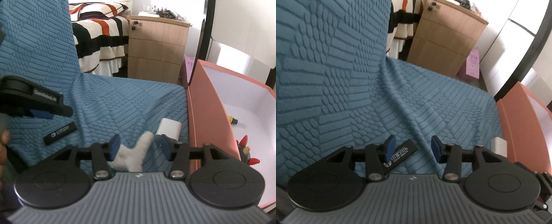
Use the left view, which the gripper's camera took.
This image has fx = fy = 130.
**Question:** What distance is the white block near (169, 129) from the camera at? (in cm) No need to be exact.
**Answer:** Close to 24cm.

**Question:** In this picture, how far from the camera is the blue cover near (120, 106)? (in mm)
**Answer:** That's 316mm.

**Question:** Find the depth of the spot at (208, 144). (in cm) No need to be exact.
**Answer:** 8cm.

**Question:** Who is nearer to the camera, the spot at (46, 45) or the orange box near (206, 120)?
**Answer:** The orange box near (206, 120) is closer.

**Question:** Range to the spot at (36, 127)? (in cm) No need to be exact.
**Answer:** The spot at (36, 127) sits about 23cm away.

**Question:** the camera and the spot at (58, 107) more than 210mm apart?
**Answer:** no

